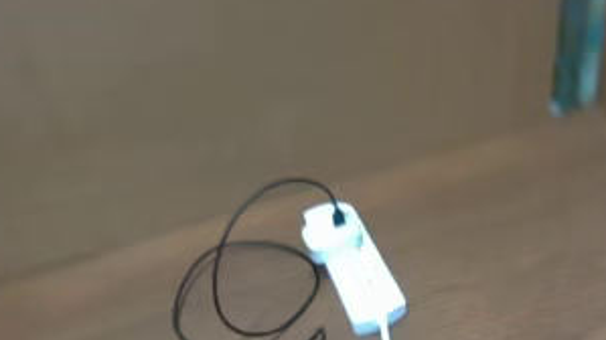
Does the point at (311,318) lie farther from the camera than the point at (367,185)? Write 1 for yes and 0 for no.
0
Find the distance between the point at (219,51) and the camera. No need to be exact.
Approx. 817 mm
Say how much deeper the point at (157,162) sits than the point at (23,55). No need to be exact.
Approx. 125 mm
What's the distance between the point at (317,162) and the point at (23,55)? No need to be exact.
Approx. 415 mm
